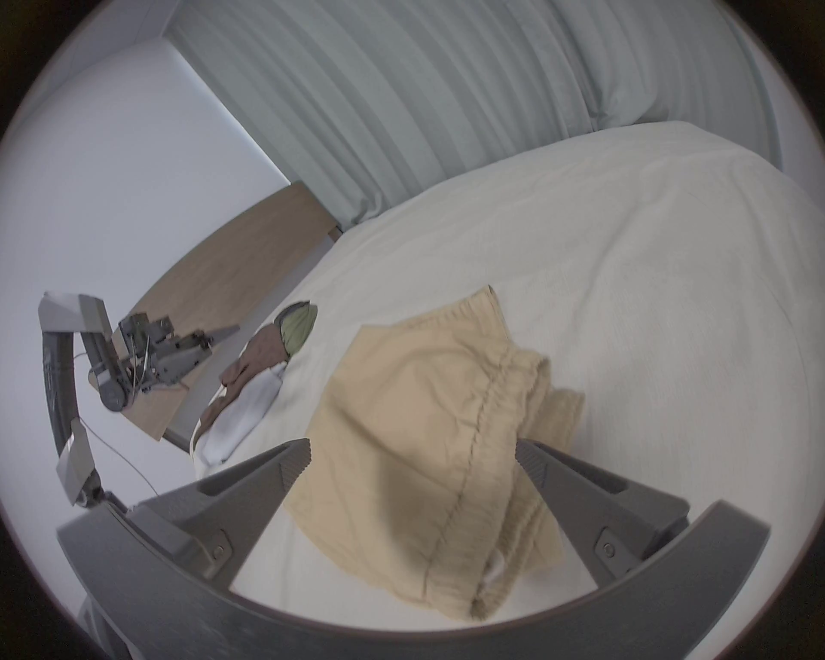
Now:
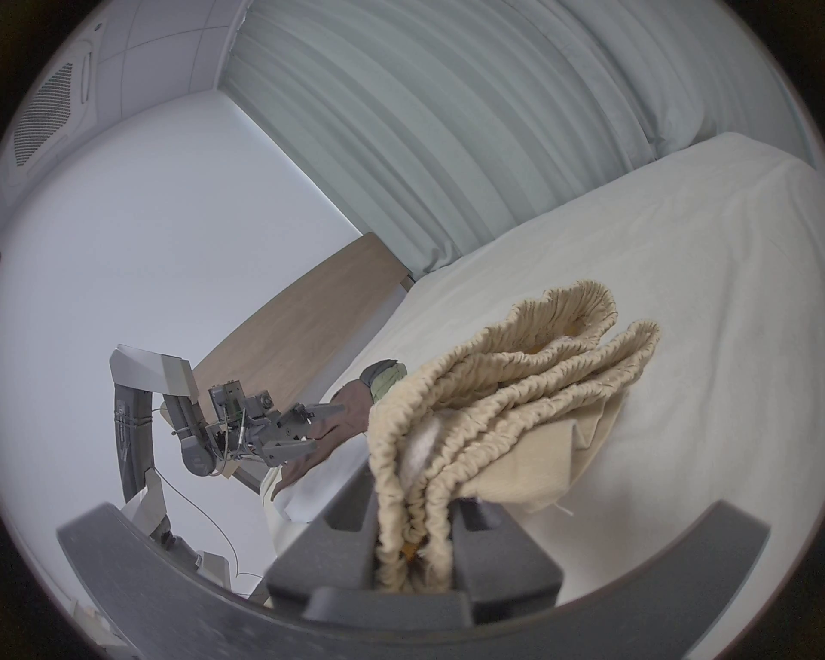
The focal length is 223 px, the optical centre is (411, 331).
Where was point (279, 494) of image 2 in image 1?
[199, 440]
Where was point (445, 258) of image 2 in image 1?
[374, 209]
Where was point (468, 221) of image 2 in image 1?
[398, 173]
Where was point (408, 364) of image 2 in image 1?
[319, 304]
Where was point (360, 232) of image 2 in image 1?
[288, 181]
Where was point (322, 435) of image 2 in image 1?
[235, 378]
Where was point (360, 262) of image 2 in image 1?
[286, 211]
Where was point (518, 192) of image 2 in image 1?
[450, 147]
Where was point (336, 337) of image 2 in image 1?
[257, 287]
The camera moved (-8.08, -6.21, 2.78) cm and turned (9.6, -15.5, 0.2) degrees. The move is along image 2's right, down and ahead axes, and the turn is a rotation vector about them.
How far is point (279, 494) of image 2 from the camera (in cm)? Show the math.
In image 1: (199, 440)
Lens distortion: too large to triangulate
Estimated depth ≈ 43.6 cm
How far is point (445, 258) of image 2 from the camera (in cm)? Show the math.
In image 1: (374, 209)
Lens distortion: too large to triangulate
Estimated depth ≈ 131.5 cm
